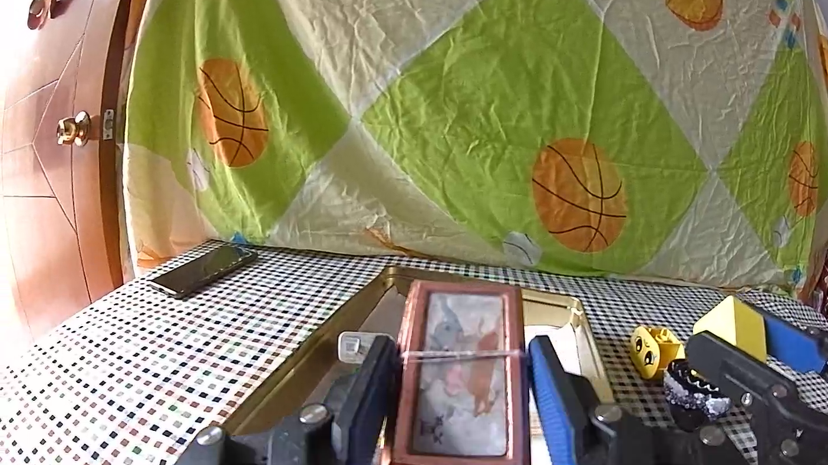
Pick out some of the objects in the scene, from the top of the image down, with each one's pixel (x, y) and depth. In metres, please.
black smartphone: [180, 282], 0.338 m
yellow toy with eyes: [652, 348], 0.289 m

